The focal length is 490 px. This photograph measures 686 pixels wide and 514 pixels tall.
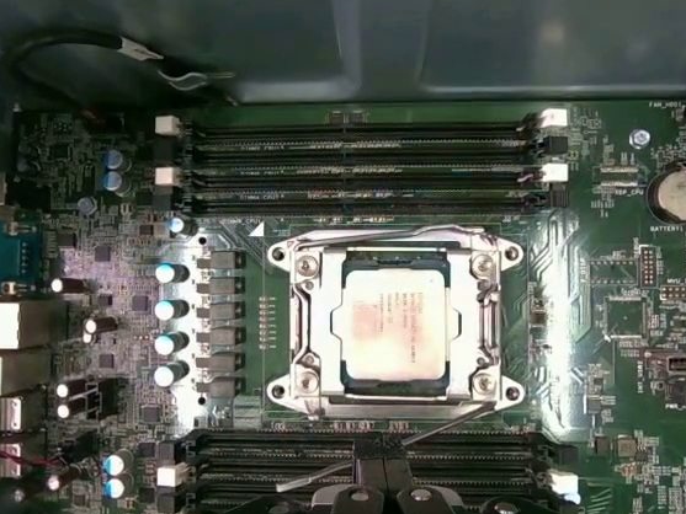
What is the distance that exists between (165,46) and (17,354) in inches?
4.97

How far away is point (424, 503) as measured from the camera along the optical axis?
10.6 cm

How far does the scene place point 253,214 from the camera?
0.656ft

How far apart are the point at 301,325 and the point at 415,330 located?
4.5 centimetres

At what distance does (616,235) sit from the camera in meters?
0.19

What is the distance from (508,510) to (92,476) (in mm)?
174

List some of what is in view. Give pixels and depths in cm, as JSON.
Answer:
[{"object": "thin metal locking lever", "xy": [452, 426], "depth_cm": 19.1}, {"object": "silver cpu cover", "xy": [392, 242], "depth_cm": 19.7}]

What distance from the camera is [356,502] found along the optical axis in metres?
0.10

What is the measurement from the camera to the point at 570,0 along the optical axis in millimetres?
134

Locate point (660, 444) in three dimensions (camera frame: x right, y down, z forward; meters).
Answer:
(0.126, 0.075, 0.188)

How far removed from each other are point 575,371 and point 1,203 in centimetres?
23.0

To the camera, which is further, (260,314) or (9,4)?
(260,314)

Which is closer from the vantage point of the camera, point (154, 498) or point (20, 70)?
point (20, 70)

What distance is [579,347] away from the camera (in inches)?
7.56

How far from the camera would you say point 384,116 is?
201mm

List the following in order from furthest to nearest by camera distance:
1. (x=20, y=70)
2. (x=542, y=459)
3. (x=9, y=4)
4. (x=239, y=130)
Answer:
(x=239, y=130), (x=542, y=459), (x=20, y=70), (x=9, y=4)

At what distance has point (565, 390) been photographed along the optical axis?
191 millimetres

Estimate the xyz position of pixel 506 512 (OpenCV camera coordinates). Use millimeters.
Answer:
(36, 56, 104)
